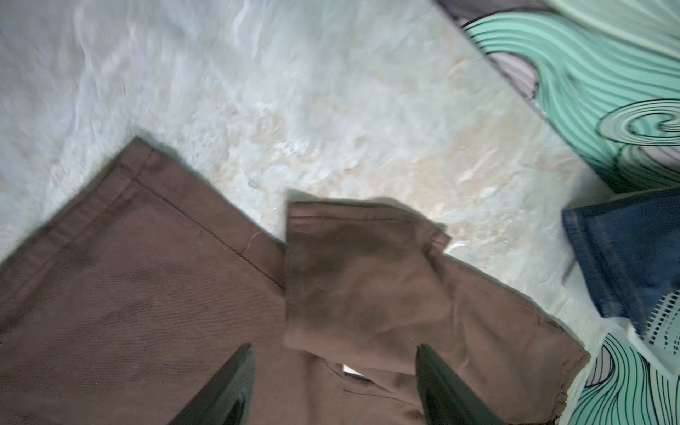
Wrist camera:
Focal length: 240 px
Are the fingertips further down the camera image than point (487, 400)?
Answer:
No.
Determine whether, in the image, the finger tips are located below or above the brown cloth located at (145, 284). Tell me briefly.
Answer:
The finger tips appear below the brown cloth located at (145, 284) in the image.
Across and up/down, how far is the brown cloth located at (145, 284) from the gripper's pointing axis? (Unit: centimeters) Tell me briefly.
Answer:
You'd move 15.5 cm left and 4.6 cm down.
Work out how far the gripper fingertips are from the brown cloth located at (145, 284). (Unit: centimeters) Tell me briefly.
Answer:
18.7 cm away.
